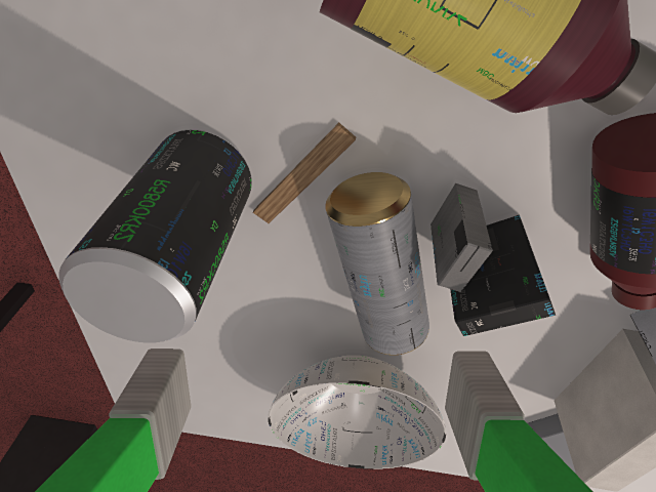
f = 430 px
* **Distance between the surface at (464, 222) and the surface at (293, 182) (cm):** 11.4 centimetres
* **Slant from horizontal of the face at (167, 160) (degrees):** 90°
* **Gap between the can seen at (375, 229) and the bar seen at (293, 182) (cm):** 1.4 centimetres
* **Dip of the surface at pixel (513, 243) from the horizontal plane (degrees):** 90°
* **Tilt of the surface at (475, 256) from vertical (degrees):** 90°
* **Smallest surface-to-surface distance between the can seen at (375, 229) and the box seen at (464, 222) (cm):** 0.9 centimetres
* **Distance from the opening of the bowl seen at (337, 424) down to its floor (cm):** 5.7 centimetres
